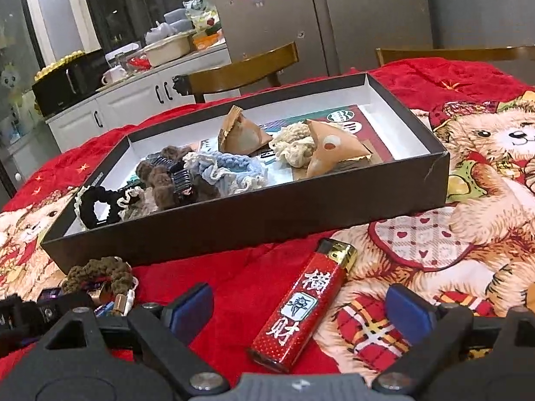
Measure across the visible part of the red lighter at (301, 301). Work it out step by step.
Actual size ≈ 2.2 cm
Opposite edges: (287, 292), (323, 316)
Apparent size = √((323 − 287)² + (316 − 292)²) = 43 px
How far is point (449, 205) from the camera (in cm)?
20.4
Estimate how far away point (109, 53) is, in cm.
172.6
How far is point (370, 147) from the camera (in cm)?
27.5
